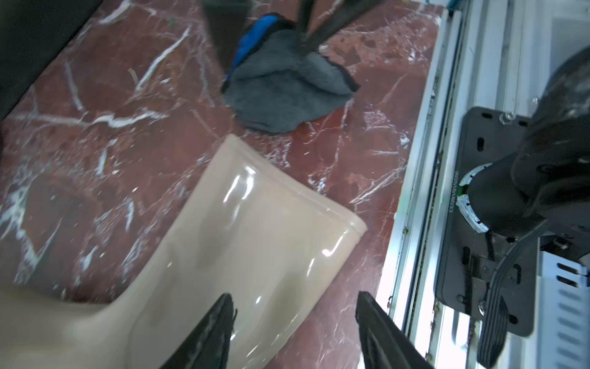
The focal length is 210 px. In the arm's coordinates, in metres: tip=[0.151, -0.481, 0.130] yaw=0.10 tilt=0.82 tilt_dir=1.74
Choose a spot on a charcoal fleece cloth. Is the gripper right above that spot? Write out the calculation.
Charcoal fleece cloth: pixel (283, 89)
Where the gripper would land: (302, 280)
Error right in the picture ~ -0.015 m
Error up in the picture ~ 0.177 m
Picture right, in the arm's axes = (cos(yaw), sin(yaw)) = (cos(0.10), sin(0.10)) = (0.995, 0.100)
Picture up, in the arm's axes = (-sin(yaw), cos(yaw)) = (-0.100, 0.995)
Move = error right * picture right + error up * picture up = -0.015 * (0.995, 0.100) + 0.177 * (-0.100, 0.995) = (-0.033, 0.175) m
Goal = tip + move = (0.151, -0.481) + (-0.033, 0.175) = (0.118, -0.306) m
Length of the move = sqrt((-0.033)**2 + 0.175**2) = 0.178 m
Lined up (within 0.02 m)? 0.178 >= 0.02, so no
